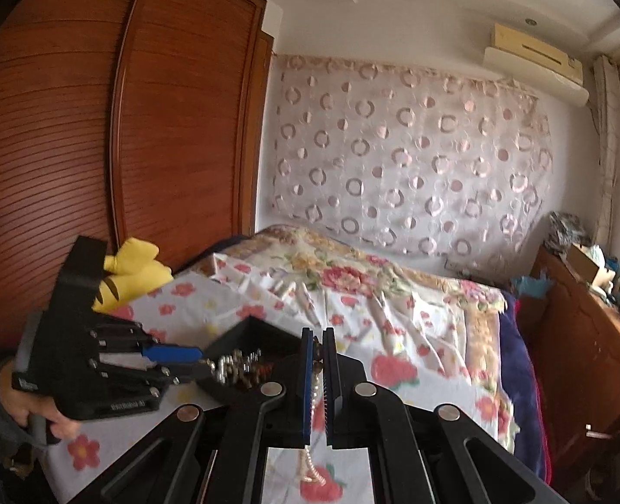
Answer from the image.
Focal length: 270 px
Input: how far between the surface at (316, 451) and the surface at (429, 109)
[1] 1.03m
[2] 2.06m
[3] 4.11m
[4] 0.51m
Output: [2] 2.06m
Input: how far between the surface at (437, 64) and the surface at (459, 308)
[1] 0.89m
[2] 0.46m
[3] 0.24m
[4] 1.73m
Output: [4] 1.73m
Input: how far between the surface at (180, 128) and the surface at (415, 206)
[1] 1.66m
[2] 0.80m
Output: [1] 1.66m
